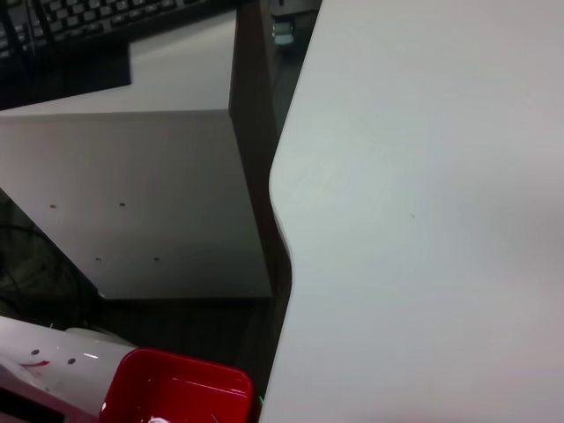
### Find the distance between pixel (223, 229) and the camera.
I'd estimate 29.2 inches.

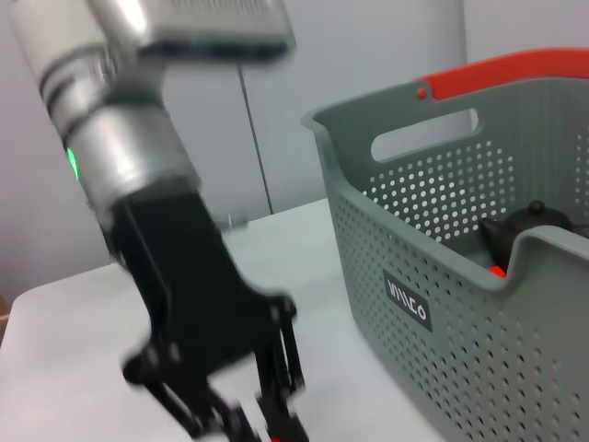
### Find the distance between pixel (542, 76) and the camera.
I'd estimate 20.0 inches.

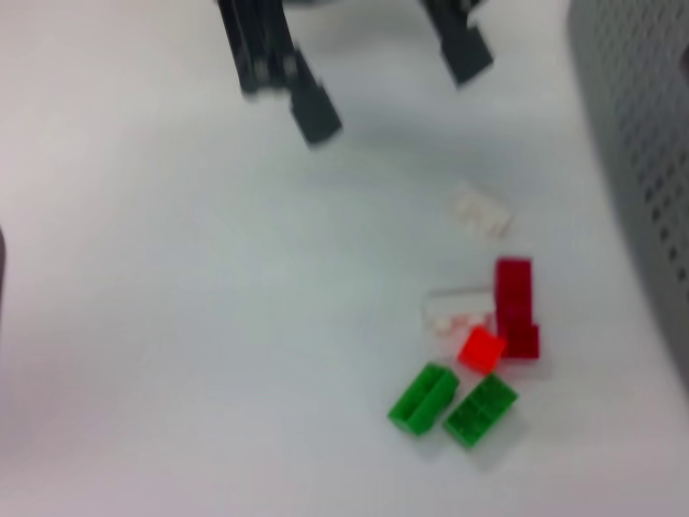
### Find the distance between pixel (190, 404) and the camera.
I'd estimate 11.2 inches.

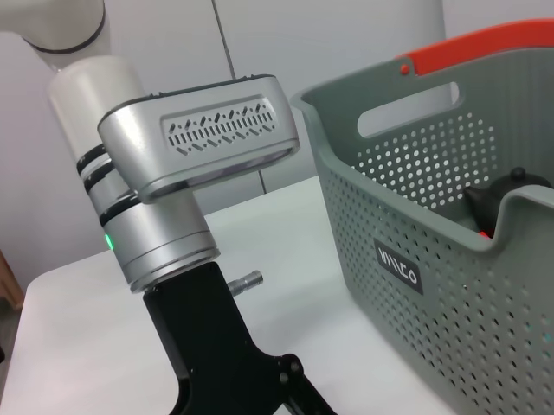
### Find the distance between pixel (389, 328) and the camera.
I'd estimate 15.8 inches.

